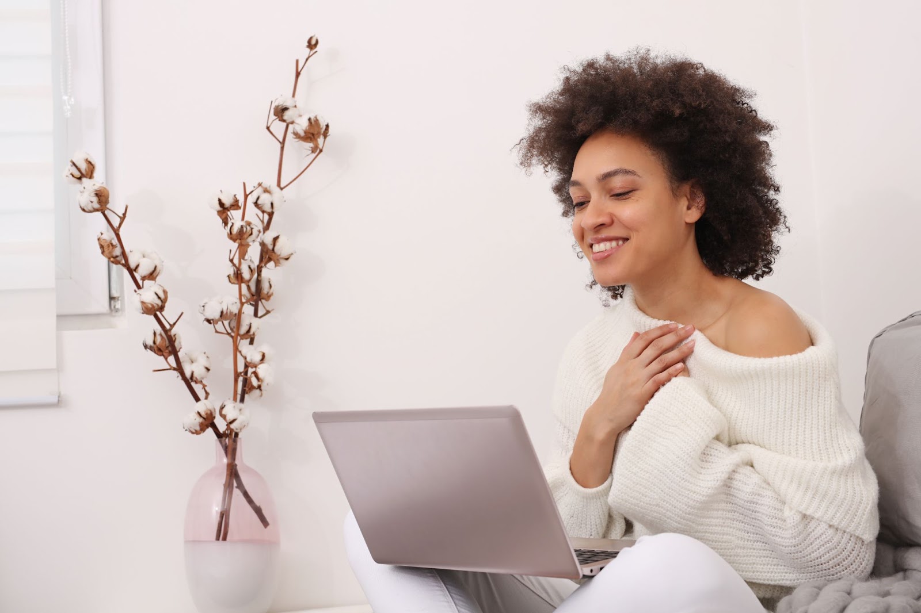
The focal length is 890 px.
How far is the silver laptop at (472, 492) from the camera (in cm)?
100.7
